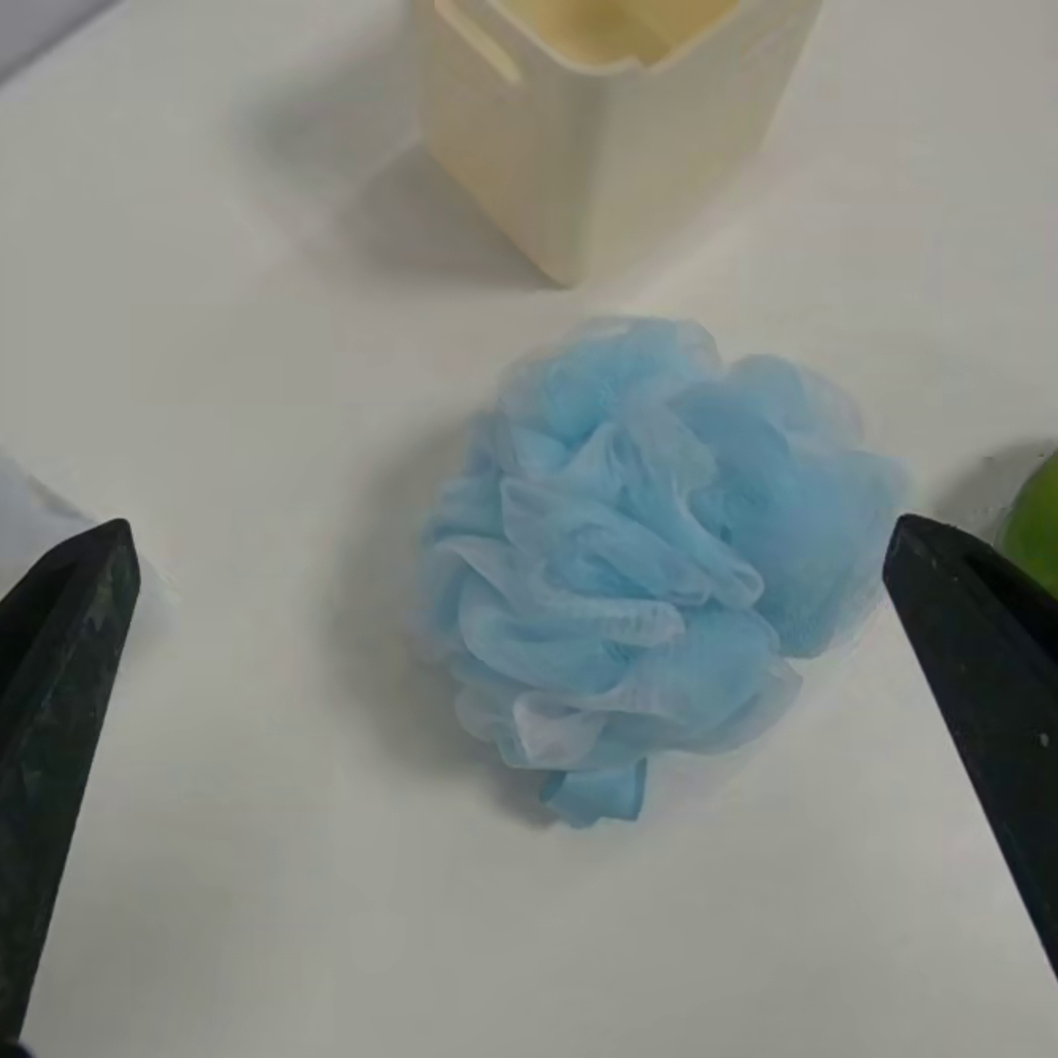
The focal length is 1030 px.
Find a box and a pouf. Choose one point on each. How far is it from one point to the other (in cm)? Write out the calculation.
Box: pixel (601, 141), depth ≈ 29.8 cm
Pouf: pixel (655, 557), depth ≈ 25.8 cm
Gap in the image plane ≈ 12.3 cm
Depth gap = 29.8 - 25.8 = 4.0 cm
Distance = sqrt(gap in the image plane^2 + depth gap^2) = sqrt(12.3^2 + 4.0^2) = 12.9 cm
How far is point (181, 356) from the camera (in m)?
0.397
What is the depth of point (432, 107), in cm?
37.0
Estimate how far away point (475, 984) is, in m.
0.334
